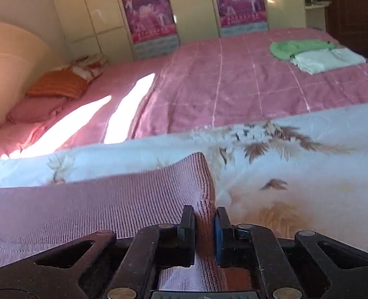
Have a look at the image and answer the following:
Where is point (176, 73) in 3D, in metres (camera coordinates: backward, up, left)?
(-1.276, 0.349, 0.039)

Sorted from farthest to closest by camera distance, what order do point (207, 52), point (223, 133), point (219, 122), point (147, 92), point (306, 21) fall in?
point (306, 21) → point (207, 52) → point (147, 92) → point (219, 122) → point (223, 133)

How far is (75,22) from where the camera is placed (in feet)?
7.098

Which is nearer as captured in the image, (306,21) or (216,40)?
(216,40)

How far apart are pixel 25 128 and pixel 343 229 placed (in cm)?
148.9

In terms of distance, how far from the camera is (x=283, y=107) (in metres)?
0.808

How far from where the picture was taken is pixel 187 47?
1673mm

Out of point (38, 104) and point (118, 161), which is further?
point (38, 104)

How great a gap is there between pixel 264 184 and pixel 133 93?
119.8 centimetres

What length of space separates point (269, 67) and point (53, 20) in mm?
1940

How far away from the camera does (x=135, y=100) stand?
127.4 cm

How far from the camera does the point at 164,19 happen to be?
2128 millimetres

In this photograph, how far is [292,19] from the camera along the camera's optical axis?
2028 millimetres

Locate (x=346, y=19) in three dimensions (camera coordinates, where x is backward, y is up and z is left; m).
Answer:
(-2.303, 1.330, -1.624)

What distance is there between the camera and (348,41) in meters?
2.424

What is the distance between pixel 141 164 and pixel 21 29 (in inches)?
75.07

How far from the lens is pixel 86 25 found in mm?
2175

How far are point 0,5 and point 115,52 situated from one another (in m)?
1.111

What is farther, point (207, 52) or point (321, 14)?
point (321, 14)

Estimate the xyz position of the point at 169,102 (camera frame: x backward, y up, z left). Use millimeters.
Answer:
(-994, 169, 53)

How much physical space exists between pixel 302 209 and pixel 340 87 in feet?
2.610

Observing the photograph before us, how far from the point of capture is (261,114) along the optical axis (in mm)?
804

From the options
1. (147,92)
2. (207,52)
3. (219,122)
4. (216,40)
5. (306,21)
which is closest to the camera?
(219,122)
